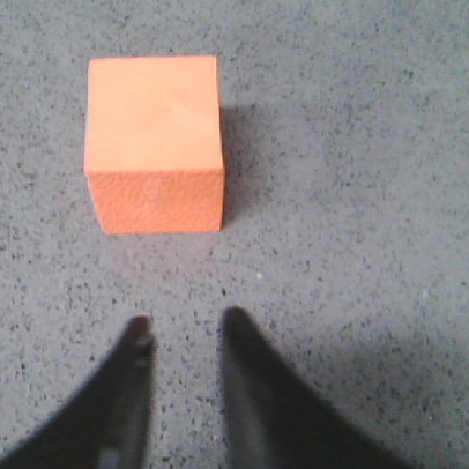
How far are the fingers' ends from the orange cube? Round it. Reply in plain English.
Distance from the claw tips to the orange cube is estimated at 5 inches.
